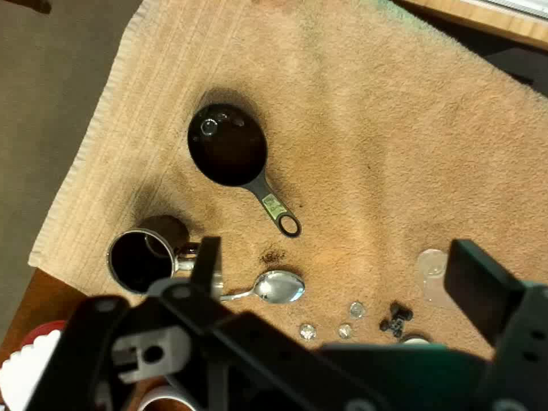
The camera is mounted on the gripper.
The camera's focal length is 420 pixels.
### Estimate how far from the lens the point at x=498, y=315 is. [inches]
Its depth is about 5.2 inches.

### How far does the camera sit from the point at x=496, y=295 (inches)?
Close to 5.2 inches.

### please estimate depth for the point at x=100, y=185
[inches]
20.0 inches from the camera.

### Can you tell how far the point at x=56, y=371 is from the camera (inches)?
Maybe 3.3 inches.

